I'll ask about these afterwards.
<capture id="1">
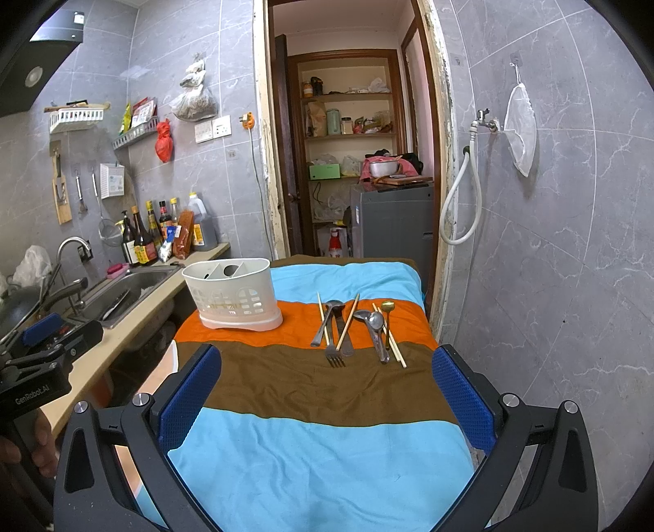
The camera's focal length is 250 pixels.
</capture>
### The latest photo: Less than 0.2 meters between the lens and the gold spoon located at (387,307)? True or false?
false

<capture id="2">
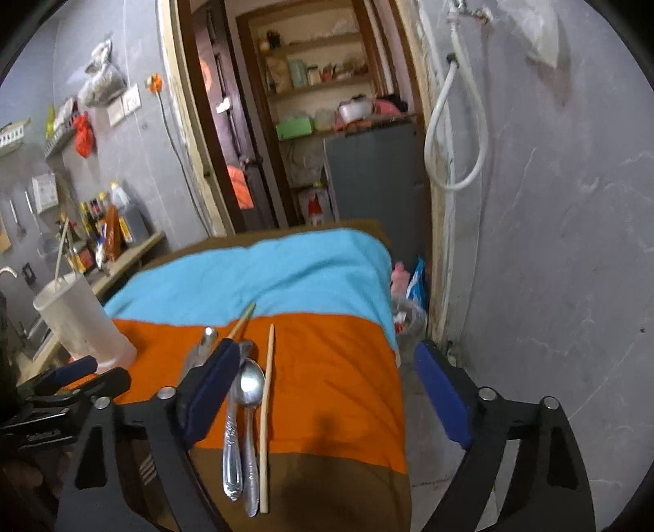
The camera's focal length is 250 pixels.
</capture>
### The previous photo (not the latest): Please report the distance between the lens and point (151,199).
0.980 meters

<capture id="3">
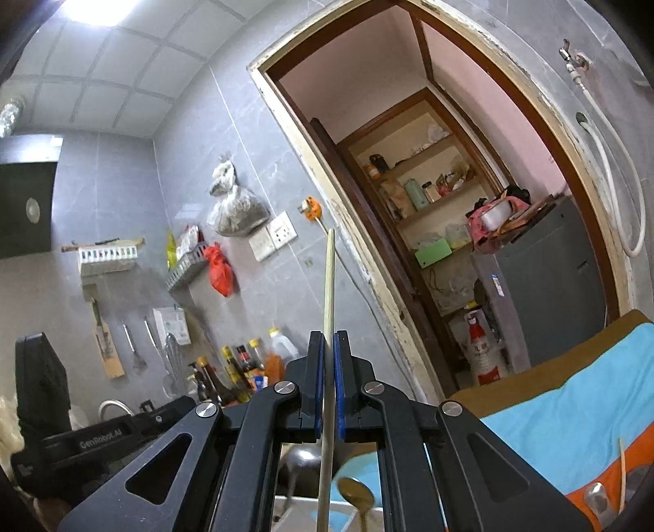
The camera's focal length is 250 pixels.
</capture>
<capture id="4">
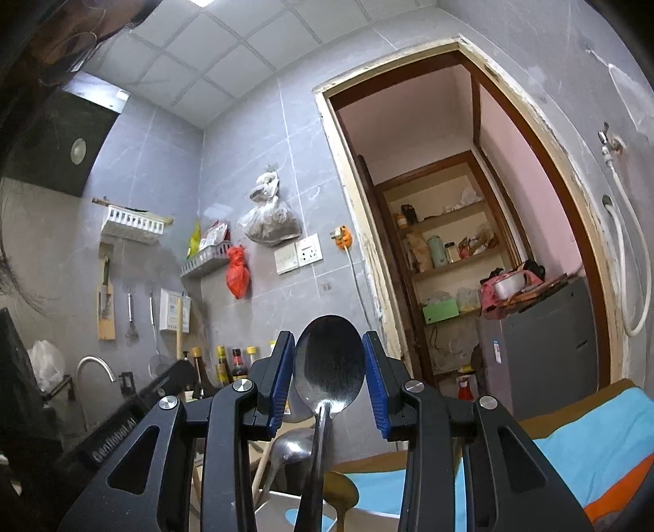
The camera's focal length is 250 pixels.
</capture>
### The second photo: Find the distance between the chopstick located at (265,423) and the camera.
0.163 meters

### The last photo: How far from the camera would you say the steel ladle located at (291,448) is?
0.155 meters

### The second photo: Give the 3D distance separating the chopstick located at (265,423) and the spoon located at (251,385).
0.040 meters

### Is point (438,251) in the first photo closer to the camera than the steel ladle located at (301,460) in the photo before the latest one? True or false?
false

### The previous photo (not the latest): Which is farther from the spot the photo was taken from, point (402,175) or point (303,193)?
point (402,175)

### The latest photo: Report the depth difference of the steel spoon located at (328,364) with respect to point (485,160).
-1.362 meters

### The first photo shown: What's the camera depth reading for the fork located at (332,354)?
0.399 meters

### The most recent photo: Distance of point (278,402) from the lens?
0.077 meters

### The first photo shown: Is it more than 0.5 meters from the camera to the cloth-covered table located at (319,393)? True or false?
false

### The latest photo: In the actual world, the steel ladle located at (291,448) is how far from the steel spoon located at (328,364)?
0.104 meters

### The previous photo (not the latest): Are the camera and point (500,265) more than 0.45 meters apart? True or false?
true

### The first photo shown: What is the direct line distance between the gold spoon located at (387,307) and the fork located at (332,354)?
0.171 meters

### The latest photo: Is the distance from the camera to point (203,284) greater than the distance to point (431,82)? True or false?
false

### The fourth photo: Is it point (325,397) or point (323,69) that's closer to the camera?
point (325,397)

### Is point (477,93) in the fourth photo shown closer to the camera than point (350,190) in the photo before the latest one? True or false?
false

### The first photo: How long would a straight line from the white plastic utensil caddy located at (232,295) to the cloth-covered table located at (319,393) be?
0.231 meters

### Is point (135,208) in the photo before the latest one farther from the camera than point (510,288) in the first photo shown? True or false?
true

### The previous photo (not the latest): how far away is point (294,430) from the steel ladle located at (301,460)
0.138 meters

